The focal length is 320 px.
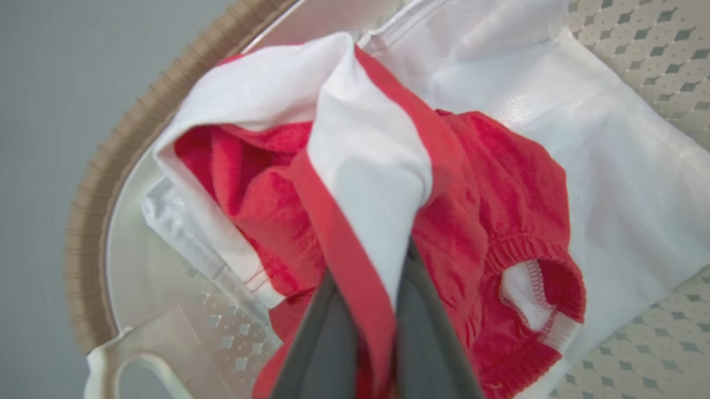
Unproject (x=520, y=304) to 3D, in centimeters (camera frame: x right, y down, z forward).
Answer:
(9.1, 5.8, 16.7)

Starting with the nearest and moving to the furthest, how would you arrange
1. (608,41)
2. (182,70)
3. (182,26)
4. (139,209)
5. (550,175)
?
(182,70), (139,209), (550,175), (608,41), (182,26)

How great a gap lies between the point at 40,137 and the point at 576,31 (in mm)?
462

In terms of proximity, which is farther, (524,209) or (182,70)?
(524,209)

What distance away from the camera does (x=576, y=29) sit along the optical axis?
0.182m

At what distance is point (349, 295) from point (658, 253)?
19.9 cm

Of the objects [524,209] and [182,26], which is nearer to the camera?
[524,209]

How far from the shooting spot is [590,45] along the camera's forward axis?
0.184 metres

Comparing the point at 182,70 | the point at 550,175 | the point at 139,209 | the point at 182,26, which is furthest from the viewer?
the point at 182,26

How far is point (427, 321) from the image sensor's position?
0.062m

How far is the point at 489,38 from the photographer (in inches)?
7.27

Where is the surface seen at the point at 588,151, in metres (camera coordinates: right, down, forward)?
(0.144, -0.030, 0.184)

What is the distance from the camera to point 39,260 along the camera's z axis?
298mm

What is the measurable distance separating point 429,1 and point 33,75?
1.271 ft

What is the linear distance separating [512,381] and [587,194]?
4.60 inches

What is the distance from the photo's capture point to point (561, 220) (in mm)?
152

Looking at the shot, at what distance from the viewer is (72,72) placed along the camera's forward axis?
0.298 meters

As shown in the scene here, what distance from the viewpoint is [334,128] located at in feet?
0.294

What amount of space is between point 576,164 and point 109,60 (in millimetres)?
399

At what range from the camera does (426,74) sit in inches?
7.64

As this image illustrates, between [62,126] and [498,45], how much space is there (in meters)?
0.387

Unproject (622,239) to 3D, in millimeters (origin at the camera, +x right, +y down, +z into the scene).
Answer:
(157, 23, 173)

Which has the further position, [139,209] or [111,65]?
[111,65]
